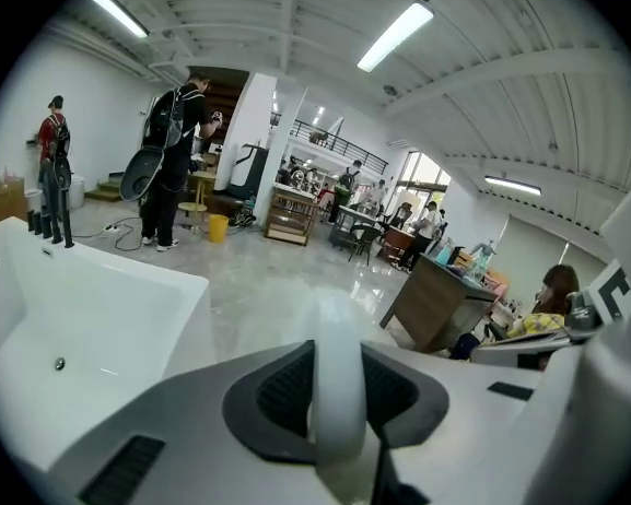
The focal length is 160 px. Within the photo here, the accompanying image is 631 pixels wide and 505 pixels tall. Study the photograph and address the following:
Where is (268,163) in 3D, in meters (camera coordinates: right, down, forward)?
(-0.771, -1.446, 2.489)

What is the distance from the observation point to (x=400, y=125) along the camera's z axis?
248.9 cm

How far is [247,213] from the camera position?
251.4 centimetres

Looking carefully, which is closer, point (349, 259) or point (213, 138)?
point (349, 259)

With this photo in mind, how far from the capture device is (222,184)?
2.767 metres

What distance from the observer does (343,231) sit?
3140mm

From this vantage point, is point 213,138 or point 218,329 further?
point 213,138

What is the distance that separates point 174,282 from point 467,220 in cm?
585.8

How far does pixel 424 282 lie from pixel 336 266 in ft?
4.398

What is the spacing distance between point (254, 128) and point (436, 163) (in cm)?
418.2

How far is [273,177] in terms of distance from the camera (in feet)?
8.432

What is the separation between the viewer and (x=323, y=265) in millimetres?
2159

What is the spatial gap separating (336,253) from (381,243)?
1515 mm

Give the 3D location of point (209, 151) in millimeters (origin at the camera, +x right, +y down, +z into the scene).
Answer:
(-2196, -2095, 2846)

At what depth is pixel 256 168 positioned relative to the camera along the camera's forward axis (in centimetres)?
280.8

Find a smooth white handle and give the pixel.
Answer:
(337, 391)

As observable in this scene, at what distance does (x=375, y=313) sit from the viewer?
149.5 cm

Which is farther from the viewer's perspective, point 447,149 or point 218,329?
point 447,149
